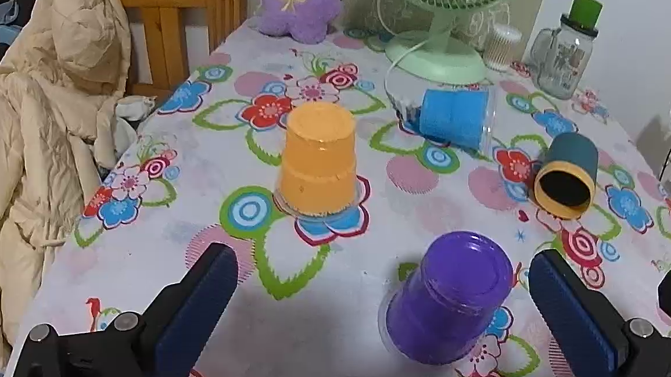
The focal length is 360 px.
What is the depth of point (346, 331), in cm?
22.1
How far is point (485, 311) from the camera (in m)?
0.17
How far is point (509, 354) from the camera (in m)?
0.22
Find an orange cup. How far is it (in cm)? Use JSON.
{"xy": [316, 183], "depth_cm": 27.0}
